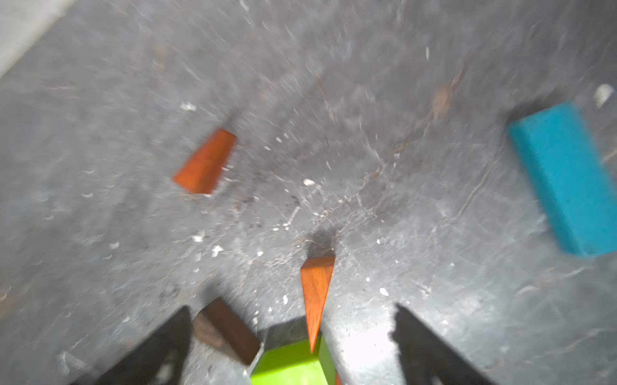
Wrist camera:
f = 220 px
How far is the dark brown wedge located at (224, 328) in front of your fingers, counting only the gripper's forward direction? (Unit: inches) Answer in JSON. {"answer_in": 2}
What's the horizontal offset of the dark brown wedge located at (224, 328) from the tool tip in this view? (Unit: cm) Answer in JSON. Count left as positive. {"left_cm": 6}
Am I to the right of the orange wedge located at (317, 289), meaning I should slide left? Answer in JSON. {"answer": false}
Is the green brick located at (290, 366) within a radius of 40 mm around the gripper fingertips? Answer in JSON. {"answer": false}
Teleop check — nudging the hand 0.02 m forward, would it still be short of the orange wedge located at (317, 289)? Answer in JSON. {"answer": true}
